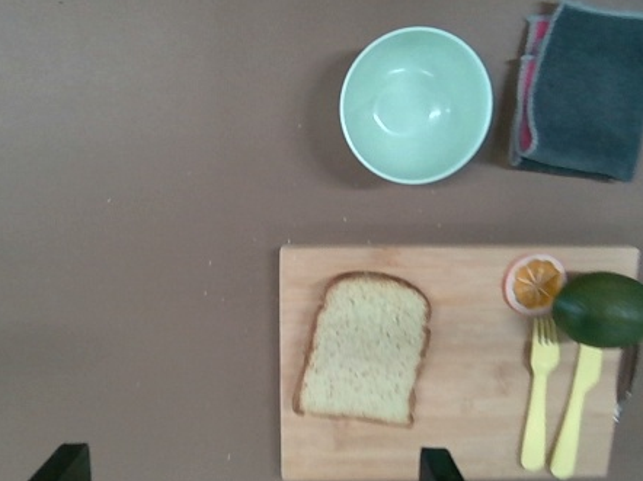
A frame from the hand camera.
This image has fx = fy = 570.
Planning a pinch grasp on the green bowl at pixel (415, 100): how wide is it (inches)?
That'd be about 4.6in.
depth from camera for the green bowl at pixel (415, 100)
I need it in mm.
476mm from the camera.
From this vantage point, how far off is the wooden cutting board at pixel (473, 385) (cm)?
It's about 53.9cm away.
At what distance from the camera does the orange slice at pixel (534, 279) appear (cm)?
Depth: 51.0cm.
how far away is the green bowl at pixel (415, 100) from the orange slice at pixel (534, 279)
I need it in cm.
The distance is about 19.5cm.
